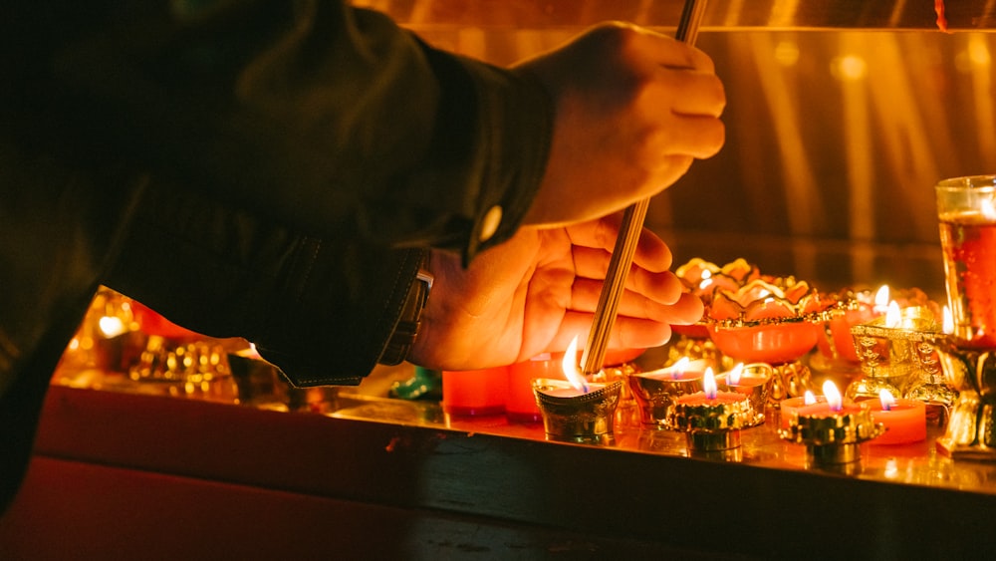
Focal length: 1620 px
Give me the width of the lit candle at (577,404), please. Use m. Digits only.
0.061
How much jaw opening does the gold candle holder at (902,361) require (m)? Digits only.
0.079
Before the grasp: does the flower-shaped candle holder at (772,328) fit within a 0.19 m grip aperture?
yep
For this image, determine the depth of the lit candle at (577,404). Use m. Digits only.
1.111
